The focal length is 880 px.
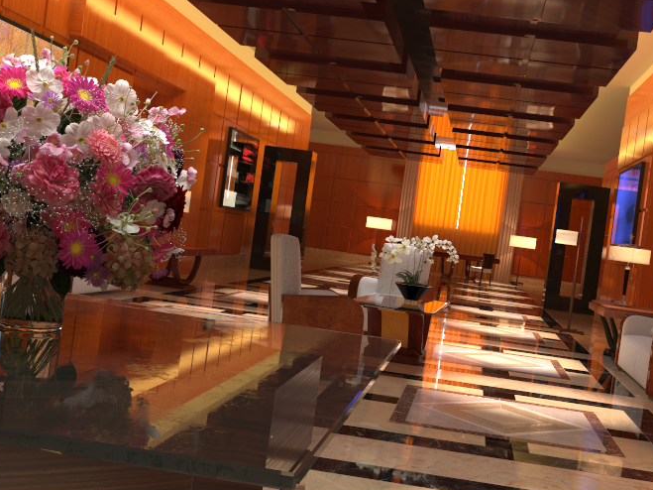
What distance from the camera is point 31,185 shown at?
1800 millimetres

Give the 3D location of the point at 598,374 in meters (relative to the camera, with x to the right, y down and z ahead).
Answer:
(2.57, 1.23, 8.16)

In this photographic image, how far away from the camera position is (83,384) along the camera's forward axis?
154 centimetres

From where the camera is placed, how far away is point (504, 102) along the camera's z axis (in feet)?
43.5

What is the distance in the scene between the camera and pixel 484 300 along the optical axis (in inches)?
678

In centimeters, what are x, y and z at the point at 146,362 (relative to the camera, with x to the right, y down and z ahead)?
(-36, 24, 182)

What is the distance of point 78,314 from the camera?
2403 mm

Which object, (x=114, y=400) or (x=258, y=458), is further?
(x=114, y=400)

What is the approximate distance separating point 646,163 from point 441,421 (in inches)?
333

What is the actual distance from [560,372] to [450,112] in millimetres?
7933

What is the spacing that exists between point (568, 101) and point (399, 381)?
7.31 metres

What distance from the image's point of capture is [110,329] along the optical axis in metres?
2.20

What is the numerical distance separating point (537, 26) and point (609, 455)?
536 centimetres

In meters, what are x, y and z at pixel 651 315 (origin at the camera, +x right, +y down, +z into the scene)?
(3.35, 0.73, 8.83)

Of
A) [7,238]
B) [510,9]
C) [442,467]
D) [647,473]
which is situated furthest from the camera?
[510,9]

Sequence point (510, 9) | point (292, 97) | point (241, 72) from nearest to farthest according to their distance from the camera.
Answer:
point (510, 9) < point (241, 72) < point (292, 97)

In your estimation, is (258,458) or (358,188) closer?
(258,458)

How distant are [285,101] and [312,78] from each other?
6331 millimetres

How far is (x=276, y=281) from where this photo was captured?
20.1 feet

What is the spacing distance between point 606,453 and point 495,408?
1086mm

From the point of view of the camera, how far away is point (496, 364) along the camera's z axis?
26.2 feet

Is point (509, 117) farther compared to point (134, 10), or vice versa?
point (509, 117)

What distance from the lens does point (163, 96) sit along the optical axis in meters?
13.1
